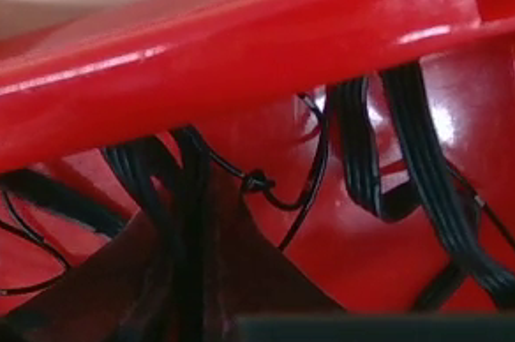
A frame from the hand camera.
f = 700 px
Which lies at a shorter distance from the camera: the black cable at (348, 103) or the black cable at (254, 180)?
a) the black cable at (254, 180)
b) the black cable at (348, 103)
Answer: b
